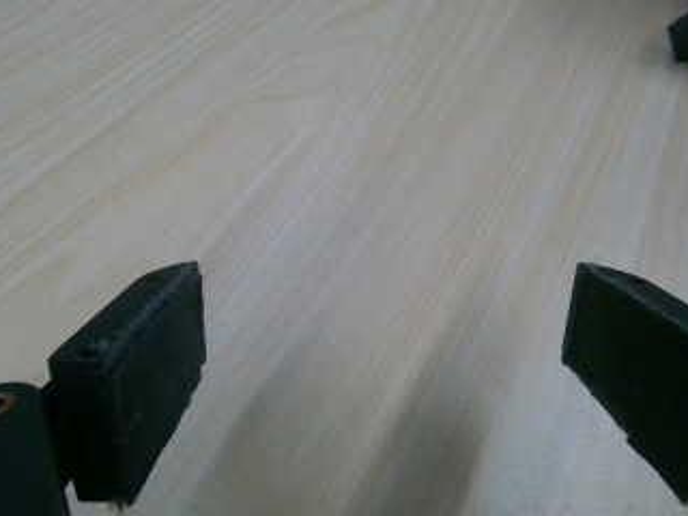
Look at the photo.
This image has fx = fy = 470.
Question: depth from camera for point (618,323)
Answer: 0.080 meters

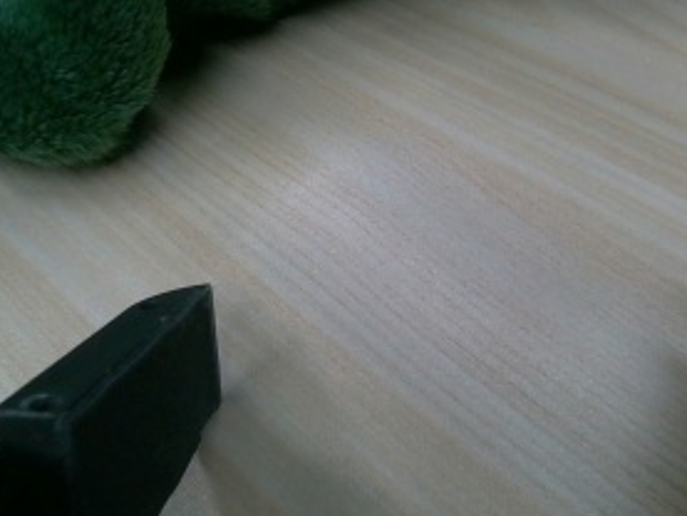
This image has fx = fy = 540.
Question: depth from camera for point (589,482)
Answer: 0.087 meters

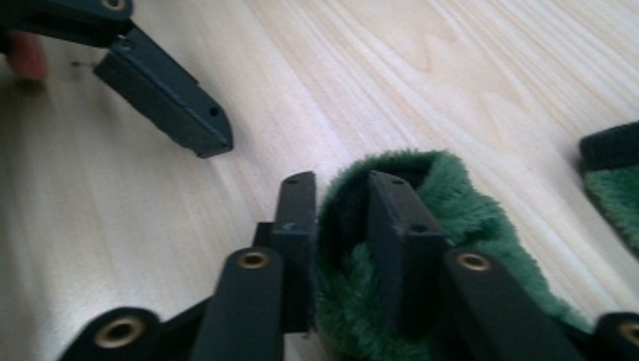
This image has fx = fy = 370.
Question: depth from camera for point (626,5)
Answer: 0.174 meters

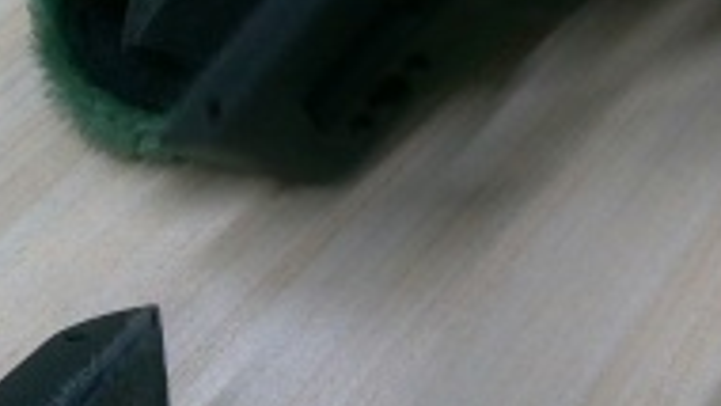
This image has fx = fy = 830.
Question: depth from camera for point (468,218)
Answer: 0.121 meters

